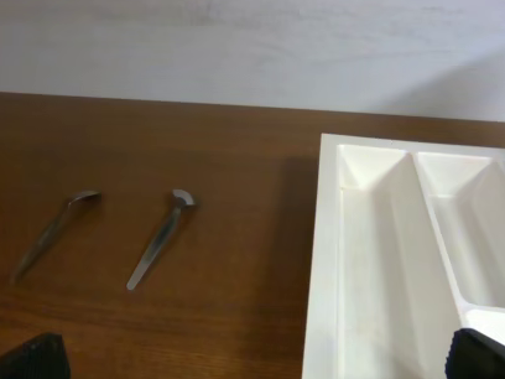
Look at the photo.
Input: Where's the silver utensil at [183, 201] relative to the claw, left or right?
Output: Left.
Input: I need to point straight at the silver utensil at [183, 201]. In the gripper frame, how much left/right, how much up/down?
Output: Left: 8.0 cm, then down: 10.1 cm.
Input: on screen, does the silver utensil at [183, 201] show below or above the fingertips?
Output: Above.
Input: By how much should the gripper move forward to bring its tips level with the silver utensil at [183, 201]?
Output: 30.3 cm.
